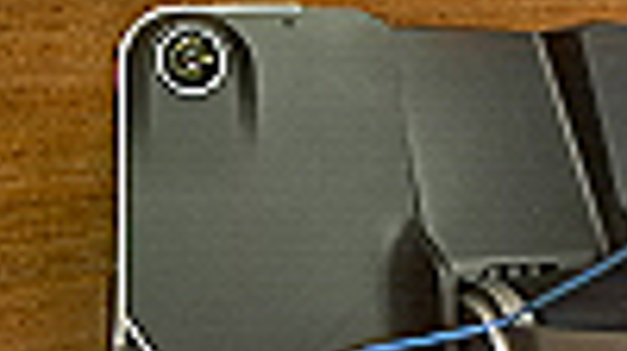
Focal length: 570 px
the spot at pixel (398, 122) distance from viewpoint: 19 in
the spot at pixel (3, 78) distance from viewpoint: 27 in
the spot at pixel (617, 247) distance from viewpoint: 20 in
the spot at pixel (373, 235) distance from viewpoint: 17 in
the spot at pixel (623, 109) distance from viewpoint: 21 in
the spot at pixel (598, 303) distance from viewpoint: 14 in
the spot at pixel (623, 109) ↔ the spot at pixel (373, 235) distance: 11 in
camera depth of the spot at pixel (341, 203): 18 in
